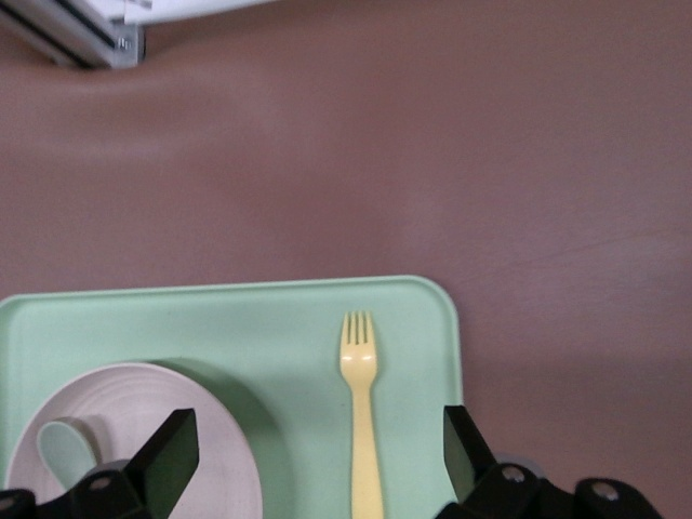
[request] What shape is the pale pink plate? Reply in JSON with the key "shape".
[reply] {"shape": "round"}
[request] For the fork at (361, 422) and pixel (195, 35), which is farther from the camera?
[reply] Looks like pixel (195, 35).
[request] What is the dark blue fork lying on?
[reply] The fork is pale yellow; it's on the green tray.
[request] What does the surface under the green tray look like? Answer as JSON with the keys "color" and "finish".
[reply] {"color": "reddish brown", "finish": "smooth, slightly shiny"}
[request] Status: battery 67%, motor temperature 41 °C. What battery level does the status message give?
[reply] The battery level is 67%.
[request] pixel (133, 155) vs pixel (447, 301), which is further away
[reply] Farther: pixel (133, 155)
[request] For this image, determine the depth of pixel (62, 408). Round it.
[reply] It's about 32 cm away.
